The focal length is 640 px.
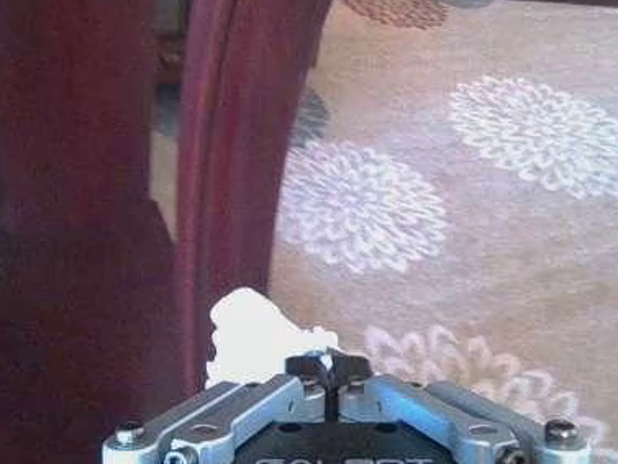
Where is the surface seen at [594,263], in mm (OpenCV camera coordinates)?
(471, 51, 1071)

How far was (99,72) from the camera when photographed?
2.309 feet

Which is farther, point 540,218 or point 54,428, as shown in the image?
point 540,218

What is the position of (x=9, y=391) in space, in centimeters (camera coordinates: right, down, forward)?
(-30.5, 16.2, 64.6)

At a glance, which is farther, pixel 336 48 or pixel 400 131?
pixel 336 48

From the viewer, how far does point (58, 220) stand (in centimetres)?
81.0

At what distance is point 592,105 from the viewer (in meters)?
1.488

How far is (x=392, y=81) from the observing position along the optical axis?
1.409 m

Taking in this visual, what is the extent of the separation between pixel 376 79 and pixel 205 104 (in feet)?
3.537

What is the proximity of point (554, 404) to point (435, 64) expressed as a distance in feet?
2.949

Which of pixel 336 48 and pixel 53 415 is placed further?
pixel 336 48

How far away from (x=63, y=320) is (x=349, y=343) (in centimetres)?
35.2

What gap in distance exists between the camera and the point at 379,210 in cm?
106.8

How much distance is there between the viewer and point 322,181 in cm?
110.0

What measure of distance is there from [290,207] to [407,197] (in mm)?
214

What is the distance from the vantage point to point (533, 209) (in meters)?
1.150

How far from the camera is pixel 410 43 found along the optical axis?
1.563 metres
